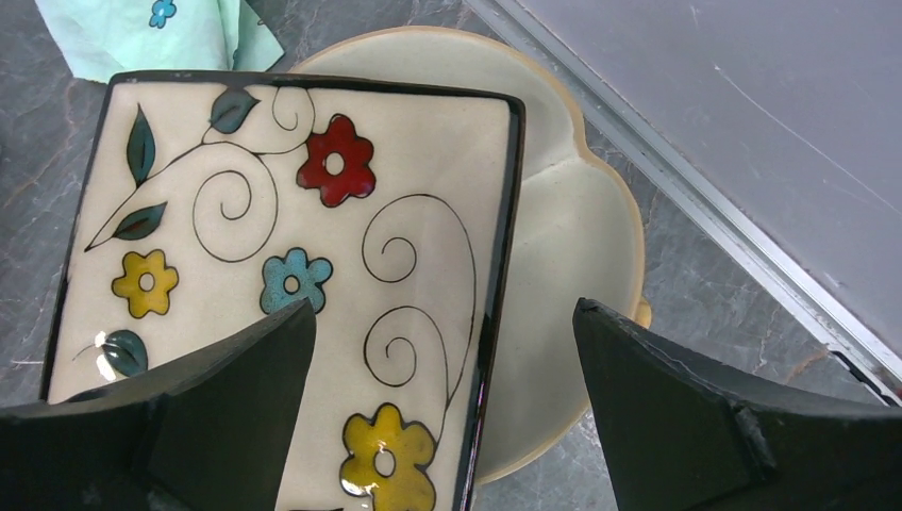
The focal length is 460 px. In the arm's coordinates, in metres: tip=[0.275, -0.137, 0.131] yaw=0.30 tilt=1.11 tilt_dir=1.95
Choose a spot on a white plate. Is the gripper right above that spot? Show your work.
White plate: at (578, 258)
Spot straight below the gripper: (457, 316)
Gap right in the picture ≈ 0.049 m
Gap up in the picture ≈ 0.027 m
Picture right, in the arm's axes = (cos(yaw), sin(yaw)) = (cos(0.30), sin(0.30)) = (0.955, 0.296)
Picture up, in the arm's axes = (-sin(yaw), cos(yaw)) = (-0.296, 0.955)
Move = gap right * picture right + gap up * picture up = 0.049 * (0.955, 0.296) + 0.027 * (-0.296, 0.955) = (0.039, 0.040) m
Goal = tip + move = (0.275, -0.137) + (0.039, 0.040) = (0.314, -0.097) m
Distance to move = sqrt(0.039^2 + 0.040^2) = 0.056 m
Lined up (within 0.02 m)? 0.056 >= 0.02, so no
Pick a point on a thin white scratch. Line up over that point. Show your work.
Thin white scratch: at (718, 69)
Spot straight below the gripper: (457, 316)
Gap right in the picture ≈ 0.125 m
Gap up in the picture ≈ 0.123 m
Picture right, in the arm's axes = (cos(yaw), sin(yaw)) = (cos(0.30), sin(0.30)) = (0.955, 0.296)
Picture up, in the arm's axes = (-sin(yaw), cos(yaw)) = (-0.296, 0.955)
Move = gap right * picture right + gap up * picture up = 0.125 * (0.955, 0.296) + 0.123 * (-0.296, 0.955) = (0.083, 0.154) m
Goal = tip + move = (0.275, -0.137) + (0.083, 0.154) = (0.358, 0.017) m
Distance to move = sqrt(0.083^2 + 0.154^2) = 0.175 m
Lined up to begin with (within 0.02 m)? 0.175 >= 0.02, so no
